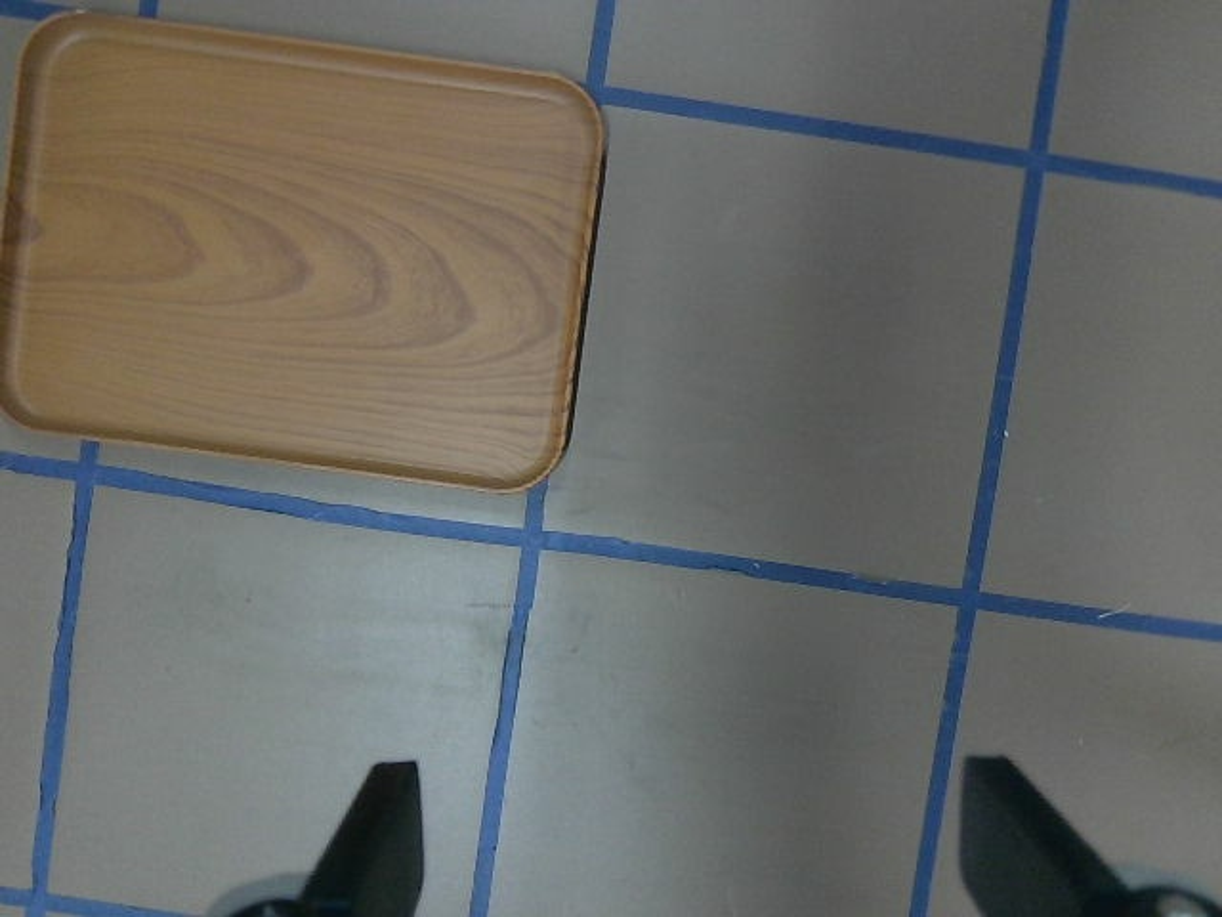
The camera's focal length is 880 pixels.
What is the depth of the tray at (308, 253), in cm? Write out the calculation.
Real size ≈ 22.2 cm
Edges: (267, 457), (321, 44)
Size in pixels = √((321 - 267)² + (457 - 44)²) = 417 px
Distance = focal length · real size / size in pixels = 880 · 22.2 / 417 = 46.8 cm
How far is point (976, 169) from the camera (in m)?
0.48
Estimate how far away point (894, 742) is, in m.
0.49
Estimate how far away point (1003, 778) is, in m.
0.14
